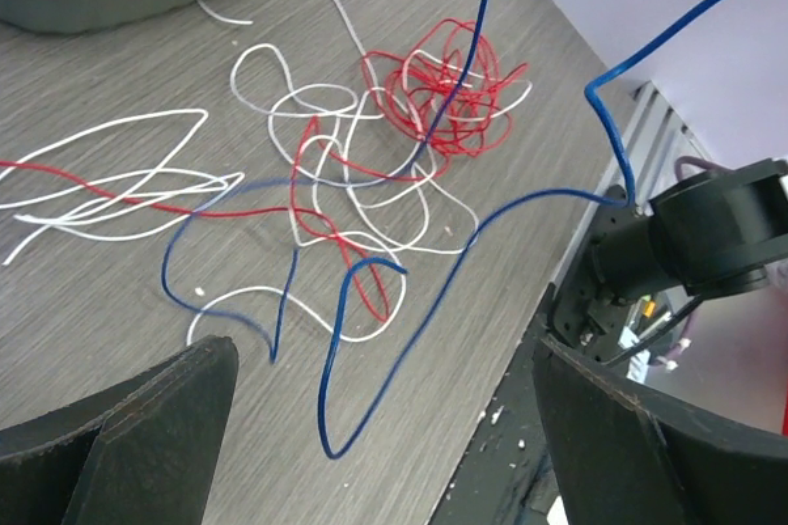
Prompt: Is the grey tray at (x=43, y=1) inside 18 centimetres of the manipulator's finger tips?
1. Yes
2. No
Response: 2.

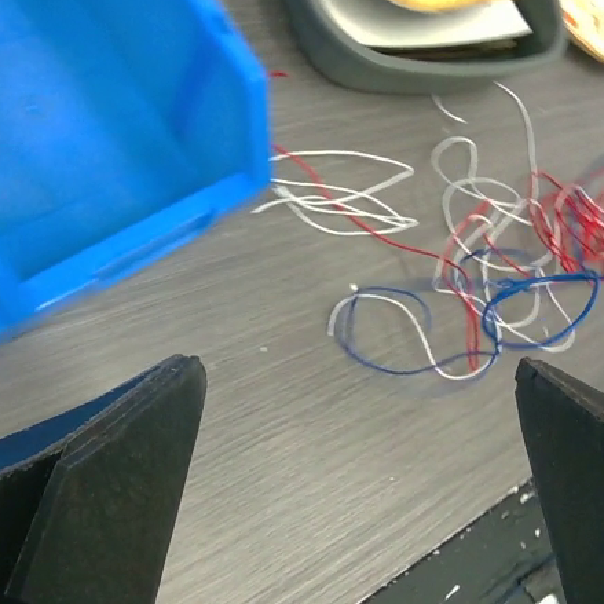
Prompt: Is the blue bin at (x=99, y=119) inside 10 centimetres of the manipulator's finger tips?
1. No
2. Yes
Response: 1.

